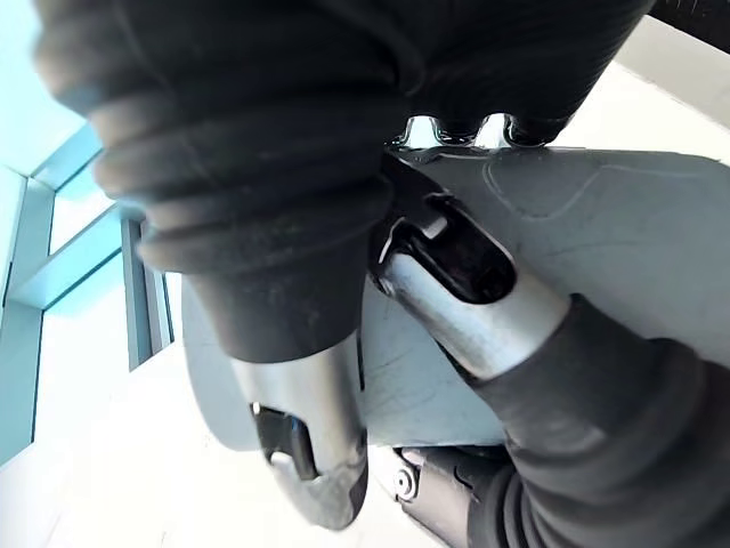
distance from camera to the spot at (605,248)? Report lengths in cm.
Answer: Roughly 9.5 cm.
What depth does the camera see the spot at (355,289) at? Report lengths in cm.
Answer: The camera is 7.3 cm from the spot at (355,289).
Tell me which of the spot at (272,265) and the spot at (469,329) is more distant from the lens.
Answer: That's the spot at (469,329).
